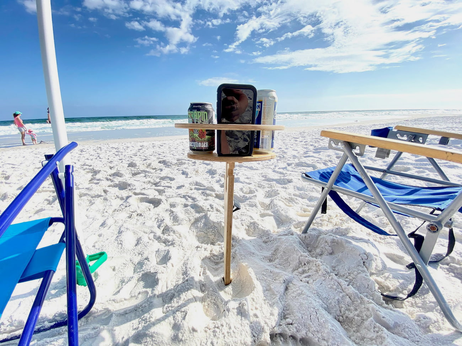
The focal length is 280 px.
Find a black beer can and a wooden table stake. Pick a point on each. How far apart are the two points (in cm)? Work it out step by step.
Black beer can: at (201, 135), depth ≈ 66.3 cm
Wooden table stake: at (229, 178), depth ≈ 72.0 cm
Offset in the image plane ≈ 12.1 cm
Depth offset = 72.0 − 66.3 = 5.7 cm
Straight-line distance = √(offset in the image plane² + depth offset²) = √(12.1² + 5.7²) = 13.4 cm
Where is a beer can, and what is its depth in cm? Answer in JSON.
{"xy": [265, 119], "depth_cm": 68.1}
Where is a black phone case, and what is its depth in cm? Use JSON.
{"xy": [221, 119], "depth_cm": 64.1}
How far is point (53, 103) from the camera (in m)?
0.688
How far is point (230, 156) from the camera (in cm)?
65.8
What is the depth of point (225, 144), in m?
0.645
